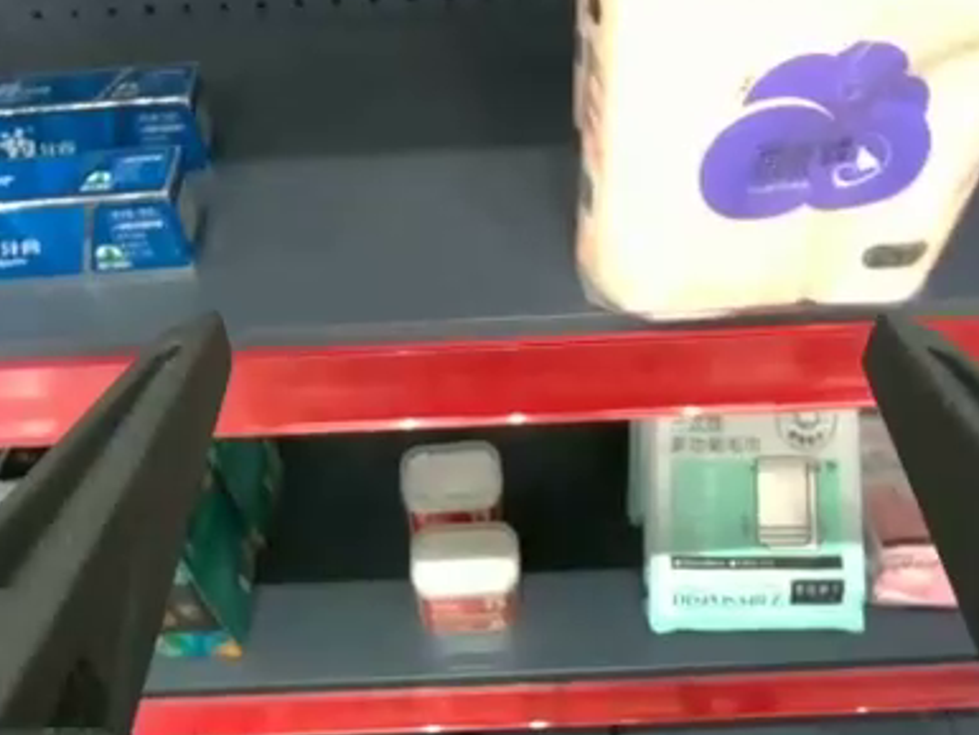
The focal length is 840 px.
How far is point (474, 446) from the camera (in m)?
0.707
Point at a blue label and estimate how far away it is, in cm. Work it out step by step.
Pixel: (827, 146)
Edge pixels: (713, 143), (925, 116)
Size in the image = sqrt((925 - 713)^2 + (143 - 116)^2) = 214 px
Actual size ≈ 7.8 cm
Depth = focal length * actual size / size in the image = 840 * 7.8 / 214 = 30.6 cm
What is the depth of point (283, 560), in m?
0.713
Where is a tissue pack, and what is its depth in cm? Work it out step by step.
Pixel: (748, 499)
Edge pixels: (643, 529), (859, 519)
Size in the image = sqrt((859 - 643)^2 + (529 - 519)^2) = 216 px
Actual size ≈ 17.7 cm
Depth = focal length * actual size / size in the image = 840 * 17.7 / 216 = 68.8 cm
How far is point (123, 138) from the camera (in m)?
0.415
